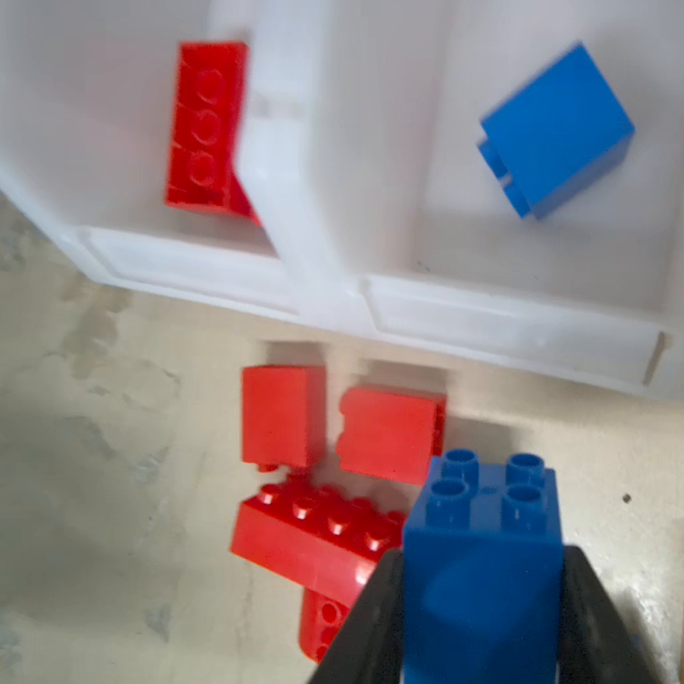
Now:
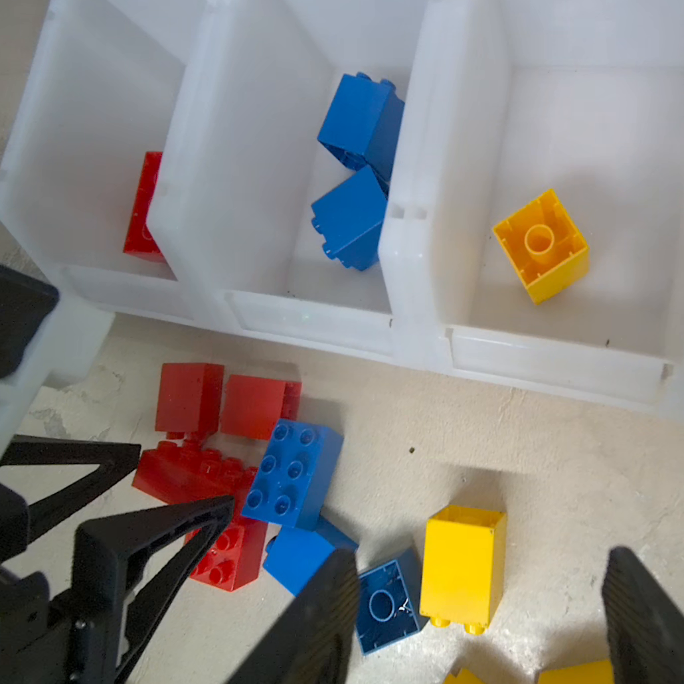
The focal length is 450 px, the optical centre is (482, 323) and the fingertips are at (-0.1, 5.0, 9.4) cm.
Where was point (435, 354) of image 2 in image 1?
out of view
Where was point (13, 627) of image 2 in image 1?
out of view
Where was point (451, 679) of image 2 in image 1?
out of view
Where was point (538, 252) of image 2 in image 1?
out of view
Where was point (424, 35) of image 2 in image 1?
out of view
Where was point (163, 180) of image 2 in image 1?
[258, 92]
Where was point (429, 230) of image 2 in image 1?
out of view
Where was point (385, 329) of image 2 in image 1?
[648, 347]
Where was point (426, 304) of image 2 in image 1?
out of view
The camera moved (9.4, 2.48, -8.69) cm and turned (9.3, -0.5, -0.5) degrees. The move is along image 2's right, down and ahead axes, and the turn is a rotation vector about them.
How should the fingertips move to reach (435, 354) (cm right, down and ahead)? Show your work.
Same point in image 1: out of view, so can't triangulate
Estimated depth ≈ 20.7 cm
Right of the camera = (x - centre x) × depth / focal length = (435 - 482) × 20.7 / 450 = -2.2 cm
Down from the camera = (y - centre y) × depth / focal length = (354 - 323) × 20.7 / 450 = 1.4 cm
Offset = (right, down, depth) - fingertips = (-2.2, 1.4, 20.7) - (-0.1, 5.0, 9.4) = (-2.1, -3.6, 11.3) cm
Between the fingers? no
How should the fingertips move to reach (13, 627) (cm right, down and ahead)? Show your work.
Same point in image 1: out of view, so can't triangulate
Estimated depth ≈ 13.3 cm
Right of the camera ≈ -14.0 cm
Down from the camera ≈ 8.5 cm
Offset = (right, down, depth) - fingertips = (-14.0, 8.5, 13.3) - (-0.1, 5.0, 9.4) = (-13.9, 3.5, 3.9) cm
Between the fingers? no
